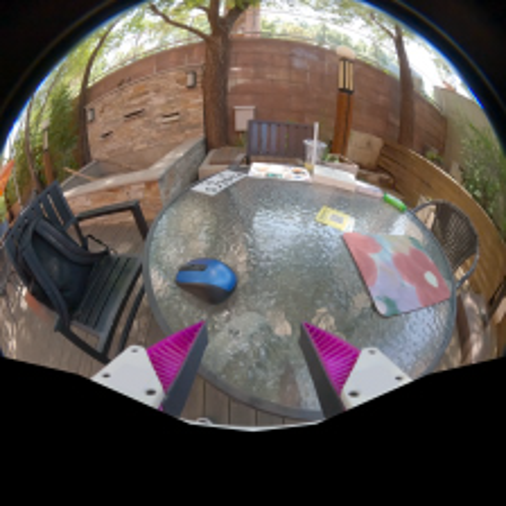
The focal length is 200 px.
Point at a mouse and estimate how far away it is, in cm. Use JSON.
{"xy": [208, 281], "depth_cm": 25.5}
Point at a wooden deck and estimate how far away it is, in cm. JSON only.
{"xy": [202, 403], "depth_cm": 72.1}
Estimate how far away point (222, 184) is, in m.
0.553
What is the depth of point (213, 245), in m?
0.357
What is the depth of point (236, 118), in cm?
265.4
